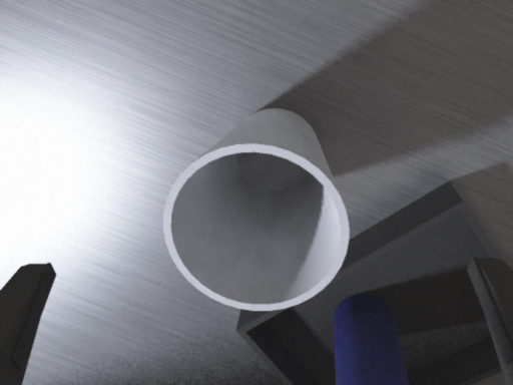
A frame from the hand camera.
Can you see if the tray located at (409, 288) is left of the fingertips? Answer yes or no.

no

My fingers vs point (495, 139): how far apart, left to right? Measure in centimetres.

12.3 centimetres to the right

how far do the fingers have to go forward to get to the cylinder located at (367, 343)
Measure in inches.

2.3 inches

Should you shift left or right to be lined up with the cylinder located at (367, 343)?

right

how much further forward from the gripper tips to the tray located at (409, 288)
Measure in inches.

4.0 inches

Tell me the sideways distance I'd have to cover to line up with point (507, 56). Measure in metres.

0.121 metres to the right

